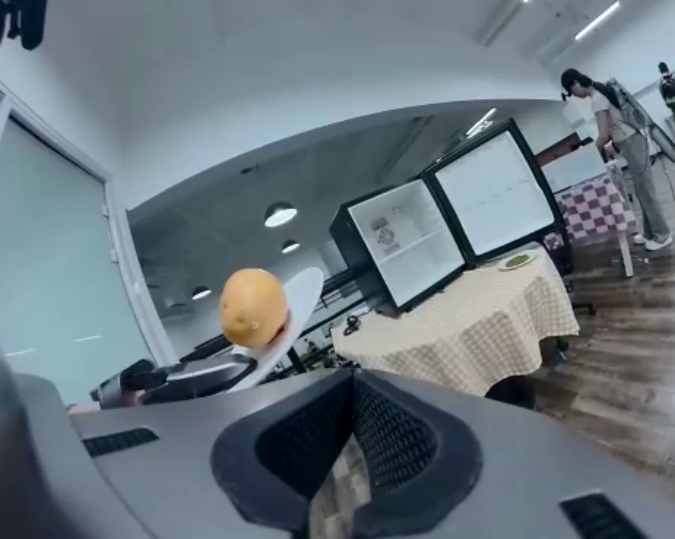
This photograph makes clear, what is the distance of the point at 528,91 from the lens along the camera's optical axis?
7.893ft

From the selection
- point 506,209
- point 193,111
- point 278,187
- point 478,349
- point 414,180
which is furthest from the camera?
point 278,187

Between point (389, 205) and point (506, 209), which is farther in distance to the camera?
point (389, 205)

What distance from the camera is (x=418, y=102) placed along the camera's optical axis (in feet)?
6.154

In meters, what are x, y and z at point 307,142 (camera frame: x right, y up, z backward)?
(-0.275, 1.117, -1.779)

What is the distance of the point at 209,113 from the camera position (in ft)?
5.011

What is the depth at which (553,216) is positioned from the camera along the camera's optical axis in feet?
1.911

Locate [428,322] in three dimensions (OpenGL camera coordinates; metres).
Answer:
(0.292, -0.171, -0.667)

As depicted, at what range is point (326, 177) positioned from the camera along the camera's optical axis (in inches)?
153.10

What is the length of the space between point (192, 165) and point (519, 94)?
463.7 centimetres

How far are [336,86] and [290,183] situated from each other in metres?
2.053

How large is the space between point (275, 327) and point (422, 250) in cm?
105.2

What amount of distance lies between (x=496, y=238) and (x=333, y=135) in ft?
5.537

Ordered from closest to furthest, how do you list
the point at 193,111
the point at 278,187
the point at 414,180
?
1. the point at 414,180
2. the point at 193,111
3. the point at 278,187

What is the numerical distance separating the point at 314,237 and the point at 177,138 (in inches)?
119.26

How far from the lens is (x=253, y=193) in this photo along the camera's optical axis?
11.225 feet

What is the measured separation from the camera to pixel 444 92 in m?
1.966

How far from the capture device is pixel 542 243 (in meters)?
0.678

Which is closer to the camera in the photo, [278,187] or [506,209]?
[506,209]

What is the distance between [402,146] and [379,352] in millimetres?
4204

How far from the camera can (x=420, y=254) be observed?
110.1 cm

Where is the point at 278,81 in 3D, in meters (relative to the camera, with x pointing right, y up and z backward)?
(-0.579, 1.748, -1.656)

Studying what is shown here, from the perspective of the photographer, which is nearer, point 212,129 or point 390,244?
point 390,244
